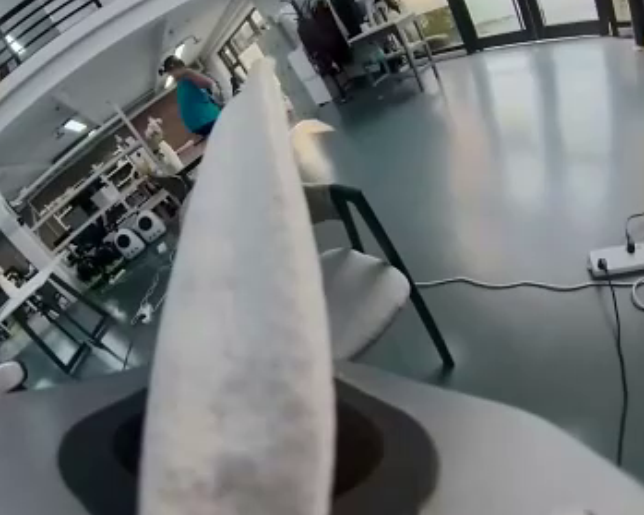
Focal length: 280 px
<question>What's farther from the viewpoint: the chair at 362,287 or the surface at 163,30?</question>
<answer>The surface at 163,30.</answer>
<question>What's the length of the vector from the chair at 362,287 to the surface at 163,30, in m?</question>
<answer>~4.73 m.</answer>
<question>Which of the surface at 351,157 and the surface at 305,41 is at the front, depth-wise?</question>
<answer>The surface at 351,157.</answer>
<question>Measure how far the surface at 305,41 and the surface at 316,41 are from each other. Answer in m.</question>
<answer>~0.20 m.</answer>
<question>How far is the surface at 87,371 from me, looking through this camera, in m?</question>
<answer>~1.66 m.</answer>
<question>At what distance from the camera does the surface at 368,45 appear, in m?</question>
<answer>~2.84 m.</answer>
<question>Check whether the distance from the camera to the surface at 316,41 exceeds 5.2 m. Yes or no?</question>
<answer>No.</answer>
